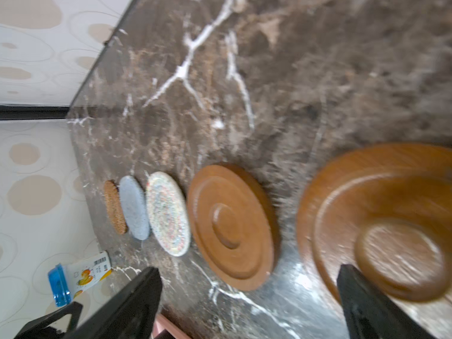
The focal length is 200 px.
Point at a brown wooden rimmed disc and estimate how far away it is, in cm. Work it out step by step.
Position in the image: (231, 210)
Opposite edges: (223, 164), (243, 290)
Size in the image = √((243 − 223)² + (290 − 164)²) = 128 px
Actual size ≈ 10.6 cm
Distance = focal length × actual size / size in the image = 200 × 10.6 / 128 = 16.6 cm
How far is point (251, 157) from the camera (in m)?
0.160
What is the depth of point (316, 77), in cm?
11.8
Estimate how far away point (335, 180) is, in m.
0.110
